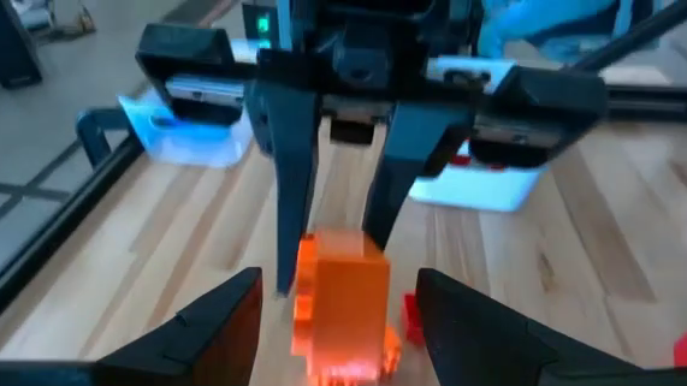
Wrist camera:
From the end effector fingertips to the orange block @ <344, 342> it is 1.5 cm.
